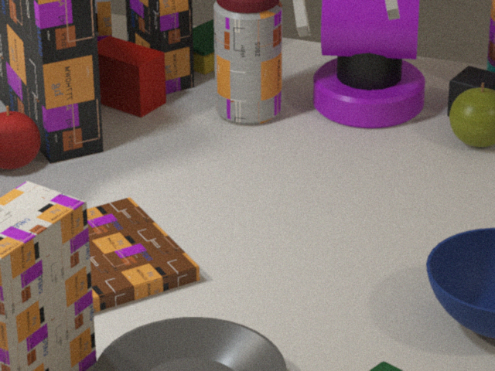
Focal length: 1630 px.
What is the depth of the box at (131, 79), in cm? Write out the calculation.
True size: about 8.0 cm
Edge pixels: (130, 42), (133, 114)
Size in pixels = sqrt((133 - 130)^2 + (114 - 42)^2) = 72 px
Depth = focal length * true size / size in pixels = 1630 * 8.0 / 72 = 181.1 cm
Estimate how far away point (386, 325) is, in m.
1.42
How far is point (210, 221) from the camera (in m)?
1.58
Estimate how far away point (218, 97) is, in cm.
175.2
